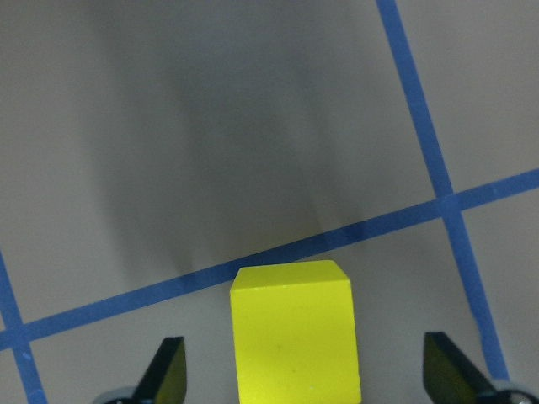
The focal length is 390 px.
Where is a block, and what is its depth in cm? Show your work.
Position in the image: (292, 309)
Opposite edges: (234, 340), (354, 331)
Span in the image = √((354 − 234)² + (340 − 331)²) = 120 px
Real span ≈ 4.9 cm
Distance from the camera = focal length × real span / span in the image = 390 × 4.9 / 120 = 15.9 cm
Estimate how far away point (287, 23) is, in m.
0.206
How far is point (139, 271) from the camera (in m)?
0.207
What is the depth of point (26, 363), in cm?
20.7
